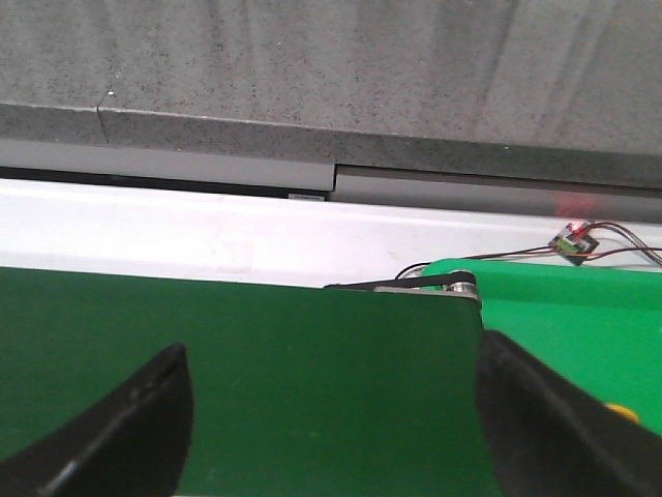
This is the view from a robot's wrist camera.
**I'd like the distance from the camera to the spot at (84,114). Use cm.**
46.8 cm

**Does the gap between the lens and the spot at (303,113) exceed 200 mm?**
yes

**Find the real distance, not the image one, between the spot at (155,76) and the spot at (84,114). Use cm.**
8.4 cm

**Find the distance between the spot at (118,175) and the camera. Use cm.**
52.9 cm

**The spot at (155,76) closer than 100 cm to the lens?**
yes

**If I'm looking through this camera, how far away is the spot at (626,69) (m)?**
0.601 m

